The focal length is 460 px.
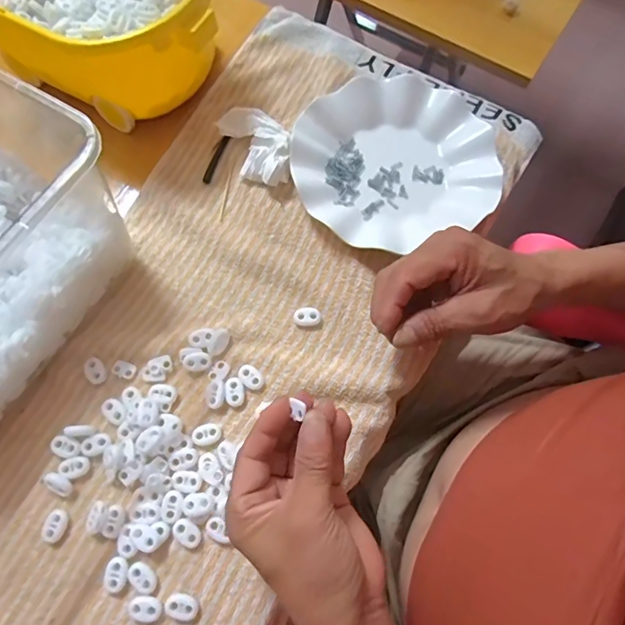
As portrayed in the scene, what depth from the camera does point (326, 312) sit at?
0.384 m

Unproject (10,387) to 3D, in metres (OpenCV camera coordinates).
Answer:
(-0.217, 0.054, 0.325)

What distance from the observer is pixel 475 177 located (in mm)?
415

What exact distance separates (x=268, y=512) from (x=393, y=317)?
14.6 centimetres

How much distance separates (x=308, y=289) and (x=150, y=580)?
0.246 m

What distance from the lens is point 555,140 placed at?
4.630 ft

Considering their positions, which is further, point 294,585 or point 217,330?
point 217,330

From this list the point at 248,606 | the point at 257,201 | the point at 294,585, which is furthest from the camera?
the point at 257,201

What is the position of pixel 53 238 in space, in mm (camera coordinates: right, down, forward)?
(-193, -55, 340)

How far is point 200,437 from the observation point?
0.345 metres

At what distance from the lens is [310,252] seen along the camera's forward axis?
15.92 inches

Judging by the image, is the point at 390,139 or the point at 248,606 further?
the point at 390,139

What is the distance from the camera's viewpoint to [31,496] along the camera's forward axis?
1.104 feet

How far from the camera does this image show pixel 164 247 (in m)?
0.402

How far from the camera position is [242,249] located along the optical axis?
15.64 inches

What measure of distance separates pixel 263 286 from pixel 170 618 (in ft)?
0.826

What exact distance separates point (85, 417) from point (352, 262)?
249mm

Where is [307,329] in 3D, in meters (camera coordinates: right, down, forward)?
(-0.004, 0.015, 0.380)

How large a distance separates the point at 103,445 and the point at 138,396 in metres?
0.043

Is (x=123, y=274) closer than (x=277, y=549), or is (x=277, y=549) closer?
(x=277, y=549)

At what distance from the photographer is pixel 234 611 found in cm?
31.4

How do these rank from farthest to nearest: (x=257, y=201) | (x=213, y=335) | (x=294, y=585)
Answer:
(x=257, y=201) > (x=213, y=335) > (x=294, y=585)

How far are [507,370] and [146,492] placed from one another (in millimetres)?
320
